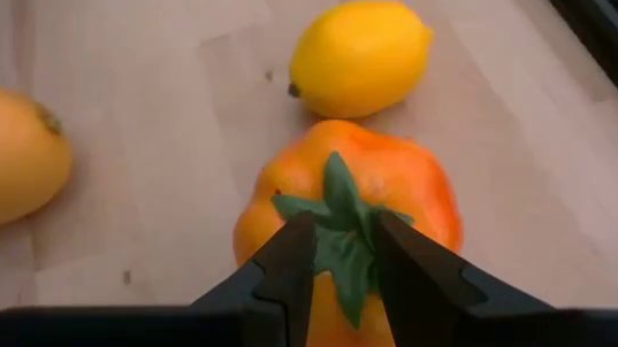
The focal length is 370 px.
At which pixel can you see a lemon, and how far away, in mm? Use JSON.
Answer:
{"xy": [359, 58], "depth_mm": 146}

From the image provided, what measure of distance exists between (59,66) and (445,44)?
0.194 meters

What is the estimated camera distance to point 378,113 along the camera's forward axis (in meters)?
0.173

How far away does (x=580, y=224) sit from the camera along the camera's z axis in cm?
15.6

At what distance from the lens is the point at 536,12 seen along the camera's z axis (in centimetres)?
19.2

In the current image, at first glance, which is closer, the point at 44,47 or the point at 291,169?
the point at 291,169

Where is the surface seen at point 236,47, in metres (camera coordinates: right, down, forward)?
(-0.036, -0.063, 0.186)

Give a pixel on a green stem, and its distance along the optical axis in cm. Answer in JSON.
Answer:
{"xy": [344, 203], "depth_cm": 10.7}

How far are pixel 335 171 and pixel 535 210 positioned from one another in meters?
0.103

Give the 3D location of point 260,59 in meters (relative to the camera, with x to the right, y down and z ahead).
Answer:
(-0.024, -0.057, 0.184)

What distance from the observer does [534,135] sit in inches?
6.67

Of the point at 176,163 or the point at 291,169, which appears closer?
the point at 291,169

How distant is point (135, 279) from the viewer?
15.0 cm

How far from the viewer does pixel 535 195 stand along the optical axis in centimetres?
16.0

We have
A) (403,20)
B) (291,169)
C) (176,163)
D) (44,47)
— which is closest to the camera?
(291,169)

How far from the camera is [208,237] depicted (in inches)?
6.13

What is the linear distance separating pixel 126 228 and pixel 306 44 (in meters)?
0.108

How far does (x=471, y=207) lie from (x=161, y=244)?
131 mm

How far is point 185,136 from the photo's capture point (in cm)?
17.1
